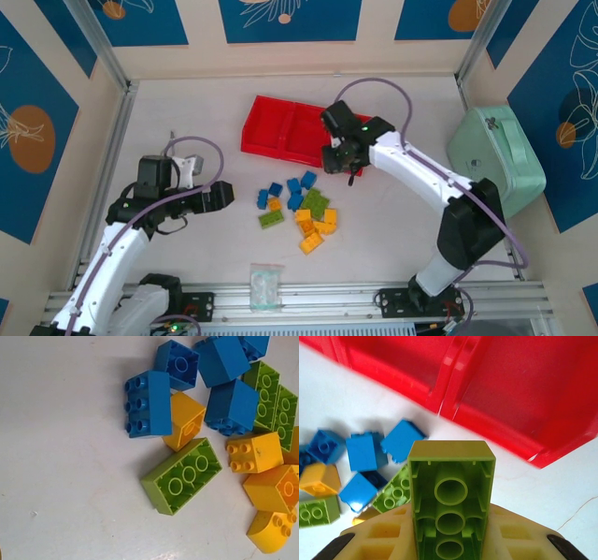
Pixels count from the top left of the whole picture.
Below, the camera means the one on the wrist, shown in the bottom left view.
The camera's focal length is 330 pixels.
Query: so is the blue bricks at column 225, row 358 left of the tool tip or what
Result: nope
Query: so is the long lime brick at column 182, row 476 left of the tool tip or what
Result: nope
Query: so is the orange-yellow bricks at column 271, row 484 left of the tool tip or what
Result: nope
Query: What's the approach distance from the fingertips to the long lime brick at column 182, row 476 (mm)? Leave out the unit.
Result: 145
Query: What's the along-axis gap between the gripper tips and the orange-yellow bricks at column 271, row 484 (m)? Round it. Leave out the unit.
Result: 0.17
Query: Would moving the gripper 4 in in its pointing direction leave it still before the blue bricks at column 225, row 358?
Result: yep
